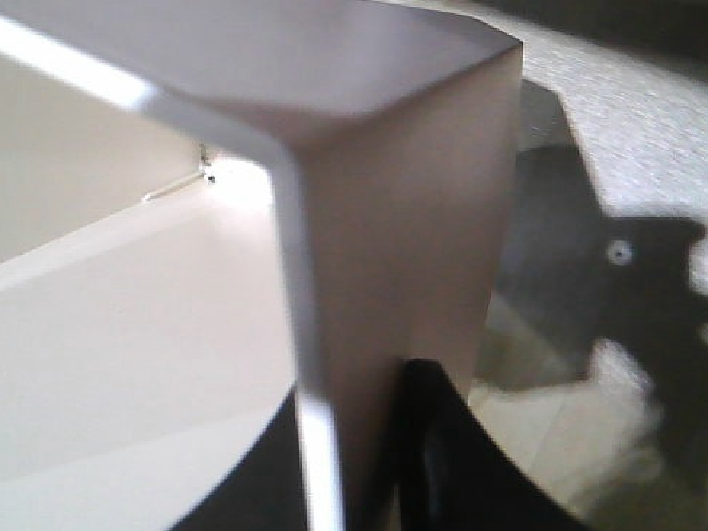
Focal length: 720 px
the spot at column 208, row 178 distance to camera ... 719 mm.
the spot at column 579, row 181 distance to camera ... 767 mm.
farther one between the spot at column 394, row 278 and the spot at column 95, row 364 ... The spot at column 95, row 364.
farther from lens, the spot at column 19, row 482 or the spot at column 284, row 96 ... The spot at column 19, row 482.
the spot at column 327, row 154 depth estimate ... 93 mm.
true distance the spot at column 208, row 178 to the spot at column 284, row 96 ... 627 mm.
